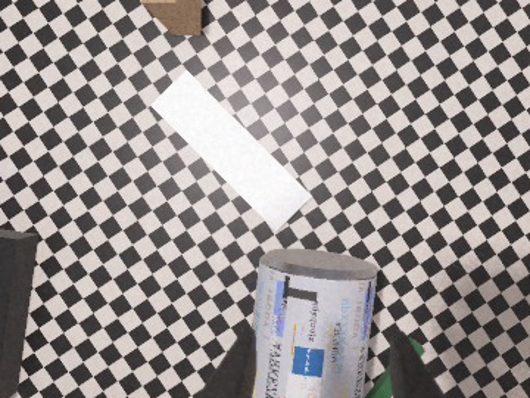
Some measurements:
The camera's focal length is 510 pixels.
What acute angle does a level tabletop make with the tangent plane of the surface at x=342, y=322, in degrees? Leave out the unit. 25
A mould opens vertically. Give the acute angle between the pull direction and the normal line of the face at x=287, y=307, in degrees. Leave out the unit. 26
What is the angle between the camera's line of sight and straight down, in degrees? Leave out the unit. 6
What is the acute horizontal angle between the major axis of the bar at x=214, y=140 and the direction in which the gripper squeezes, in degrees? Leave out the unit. 45
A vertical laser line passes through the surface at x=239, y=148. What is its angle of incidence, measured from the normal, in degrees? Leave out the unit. 0
